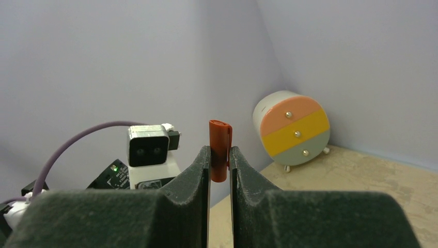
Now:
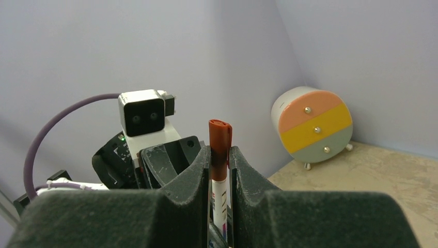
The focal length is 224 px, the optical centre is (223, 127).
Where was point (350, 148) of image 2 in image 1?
[327, 151]
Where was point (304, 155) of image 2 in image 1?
[284, 158]
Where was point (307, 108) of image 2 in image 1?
[288, 113]
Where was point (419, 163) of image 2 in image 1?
[388, 166]
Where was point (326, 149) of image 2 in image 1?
[305, 152]
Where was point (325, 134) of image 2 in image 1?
[305, 138]
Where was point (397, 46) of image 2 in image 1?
[372, 58]
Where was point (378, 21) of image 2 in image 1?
[355, 33]
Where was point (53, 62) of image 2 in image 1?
[25, 59]
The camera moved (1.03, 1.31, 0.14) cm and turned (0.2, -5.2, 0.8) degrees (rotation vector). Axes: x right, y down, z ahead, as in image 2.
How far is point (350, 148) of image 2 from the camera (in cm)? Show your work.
Match in image 1: (327, 151)
Lens distortion: small
With the camera's turn undone = (327, 151) rotated by (-0.2, 5.2, -0.8) degrees = (353, 151)
Disparity in x = 353 − 350 = 3 px, too small to triangulate
Depth by eye ≈ 74.4 cm
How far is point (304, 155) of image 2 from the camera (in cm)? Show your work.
Match in image 1: (284, 158)
Lens distortion: small
With the camera's turn undone = (284, 158) rotated by (-0.2, 5.2, -0.8) degrees = (307, 159)
Disparity in y = 159 − 155 = 4 px, too small to triangulate
Depth by eye ≈ 74.6 cm
